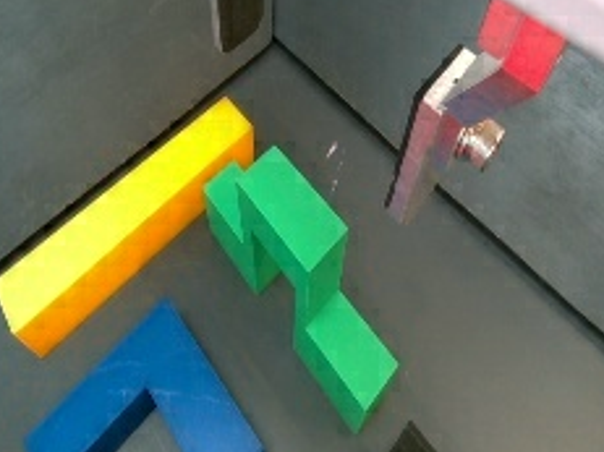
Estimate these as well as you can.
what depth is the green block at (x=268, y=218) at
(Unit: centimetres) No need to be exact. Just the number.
22
